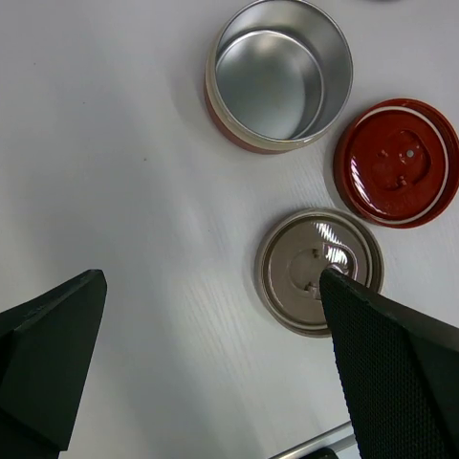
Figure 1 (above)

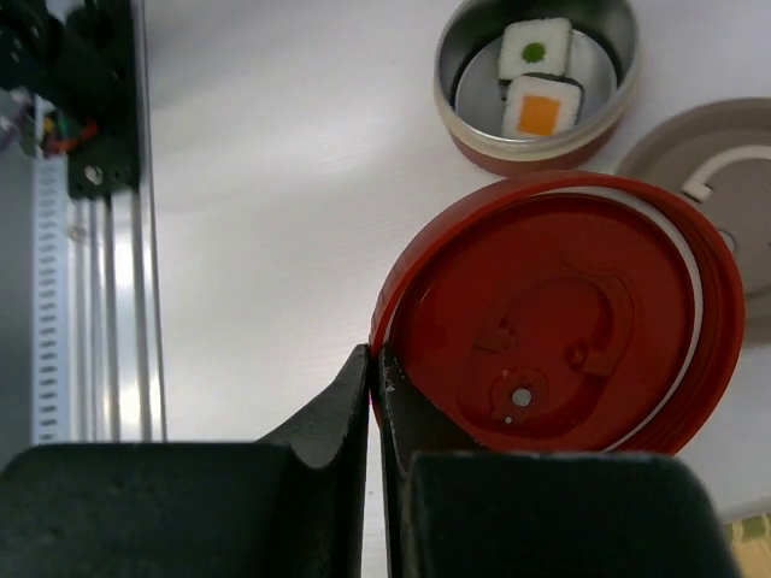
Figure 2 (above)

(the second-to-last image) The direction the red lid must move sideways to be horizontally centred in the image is left.
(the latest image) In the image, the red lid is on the right.
